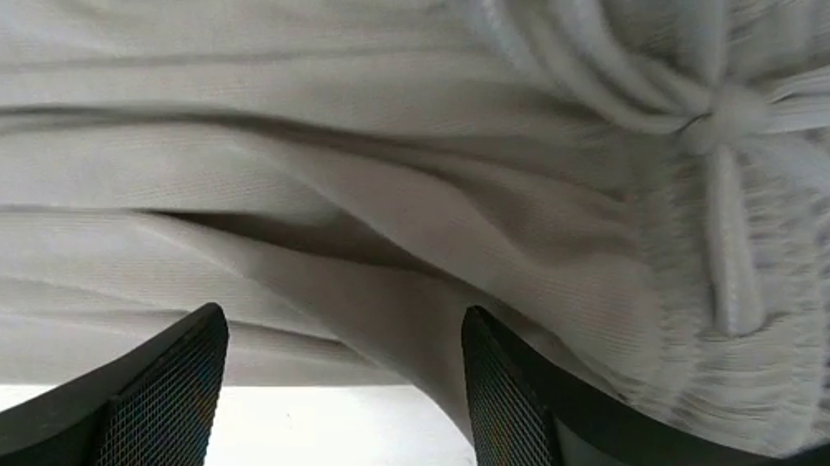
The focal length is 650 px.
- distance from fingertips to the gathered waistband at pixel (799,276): 0.100 meters
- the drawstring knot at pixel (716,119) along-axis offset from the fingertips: 0.014 meters
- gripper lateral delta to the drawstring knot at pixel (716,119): 0.072 meters to the right
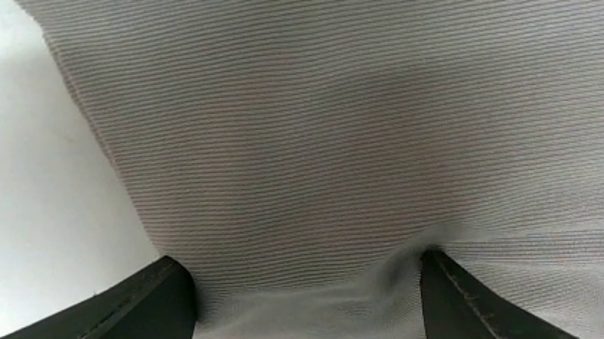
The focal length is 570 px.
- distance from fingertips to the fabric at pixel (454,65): 0.065 meters
